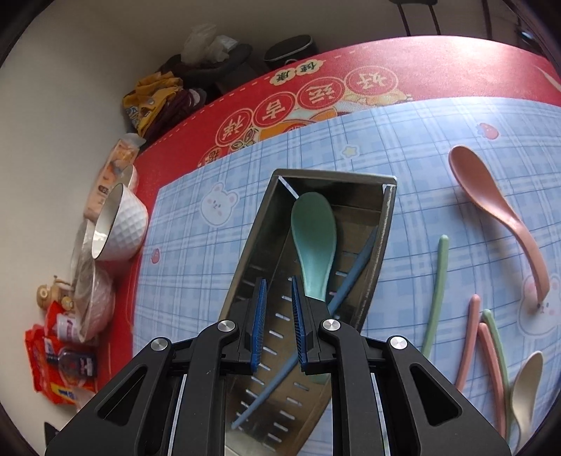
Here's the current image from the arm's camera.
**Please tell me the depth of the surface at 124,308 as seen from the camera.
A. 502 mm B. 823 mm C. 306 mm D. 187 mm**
C. 306 mm

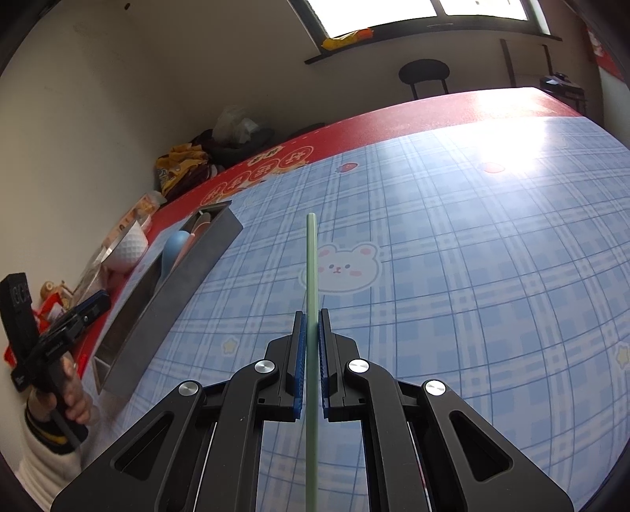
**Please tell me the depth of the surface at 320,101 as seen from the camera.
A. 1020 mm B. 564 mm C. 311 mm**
A. 1020 mm

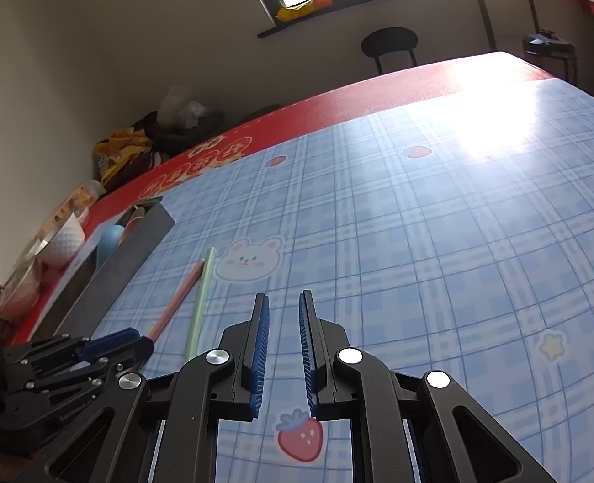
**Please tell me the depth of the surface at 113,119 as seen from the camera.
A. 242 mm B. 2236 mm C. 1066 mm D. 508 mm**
C. 1066 mm

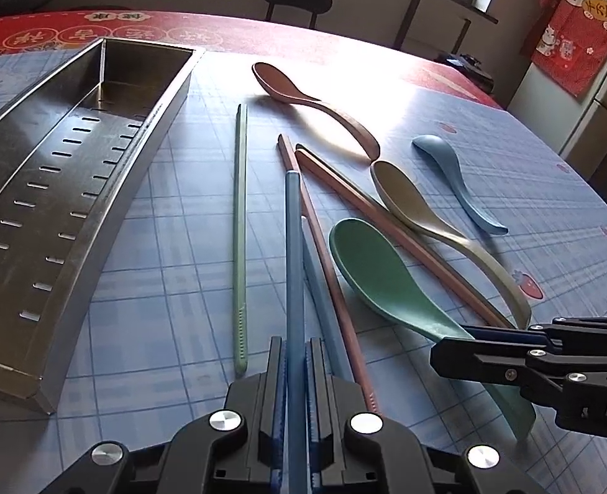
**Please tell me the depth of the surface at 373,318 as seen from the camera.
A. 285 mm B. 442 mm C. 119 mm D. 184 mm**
D. 184 mm

